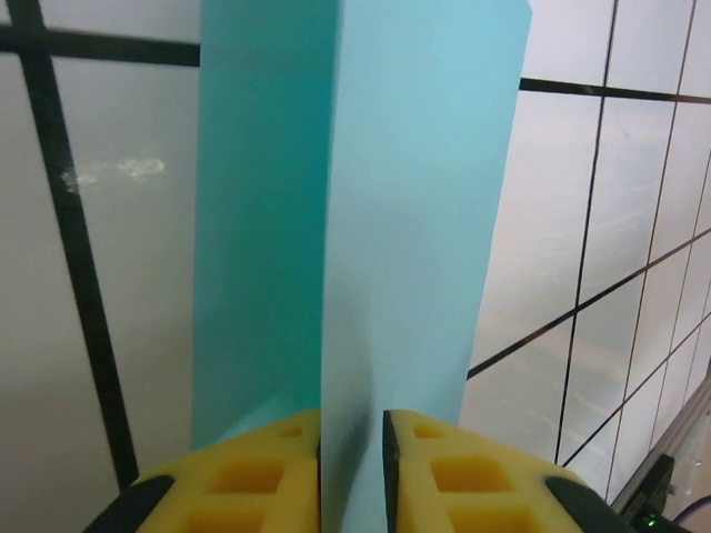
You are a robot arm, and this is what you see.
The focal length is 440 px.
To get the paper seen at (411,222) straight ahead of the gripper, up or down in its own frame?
The gripper should go up.
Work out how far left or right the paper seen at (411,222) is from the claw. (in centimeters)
Looks like 1.2 cm to the right.
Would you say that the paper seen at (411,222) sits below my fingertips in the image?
No.
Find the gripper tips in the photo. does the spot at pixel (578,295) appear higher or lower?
In the photo, the spot at pixel (578,295) appears higher than the gripper tips.
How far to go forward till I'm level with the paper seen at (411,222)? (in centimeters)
About 2.8 cm.
